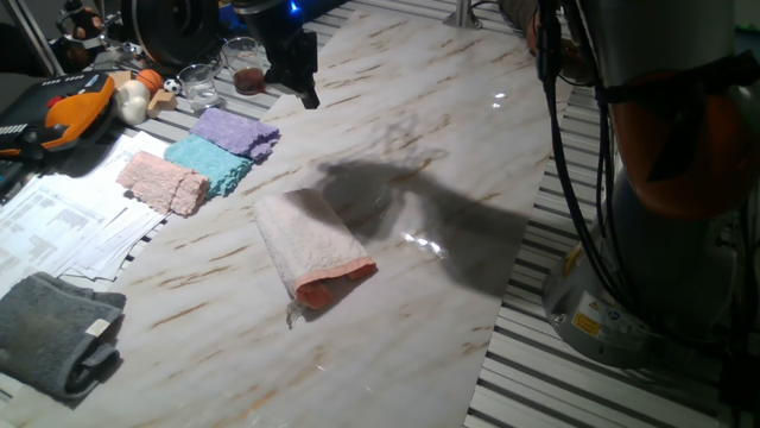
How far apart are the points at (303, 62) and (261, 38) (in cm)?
8.5
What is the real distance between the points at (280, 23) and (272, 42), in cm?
2.9
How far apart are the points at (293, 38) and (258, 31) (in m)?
0.060
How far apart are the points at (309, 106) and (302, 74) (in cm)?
5.6
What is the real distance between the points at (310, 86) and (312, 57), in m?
0.042
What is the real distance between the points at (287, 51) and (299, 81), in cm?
4.9
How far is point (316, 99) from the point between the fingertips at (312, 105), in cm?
1.2
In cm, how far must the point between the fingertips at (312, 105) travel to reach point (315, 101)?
1.5
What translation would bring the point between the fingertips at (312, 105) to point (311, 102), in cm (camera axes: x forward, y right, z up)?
-1.7, 0.0, 0.0
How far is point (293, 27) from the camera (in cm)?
73.2
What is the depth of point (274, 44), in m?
0.736
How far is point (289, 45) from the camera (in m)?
0.764
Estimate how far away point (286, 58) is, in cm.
76.1
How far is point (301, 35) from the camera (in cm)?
78.9
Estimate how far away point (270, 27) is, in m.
0.720
